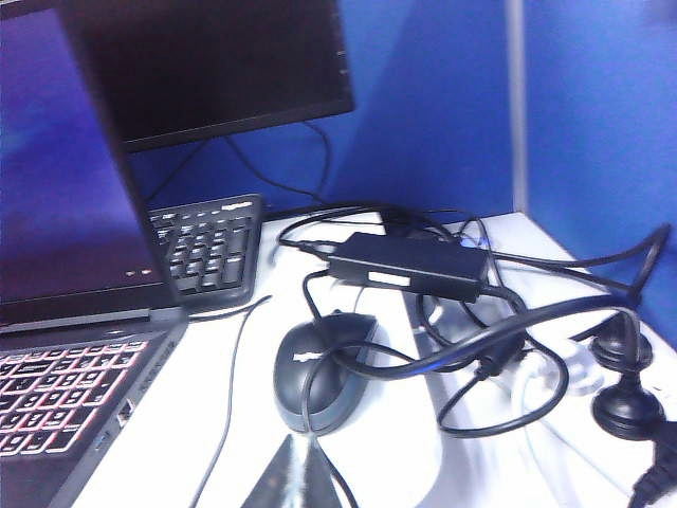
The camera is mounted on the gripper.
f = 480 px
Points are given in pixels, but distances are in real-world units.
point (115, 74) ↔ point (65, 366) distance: 0.268 m
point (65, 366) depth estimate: 0.352 m
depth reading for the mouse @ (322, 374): 0.267 m
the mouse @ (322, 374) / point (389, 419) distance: 0.045 m
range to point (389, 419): 0.266 m
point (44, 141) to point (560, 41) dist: 0.469 m
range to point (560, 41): 0.485 m
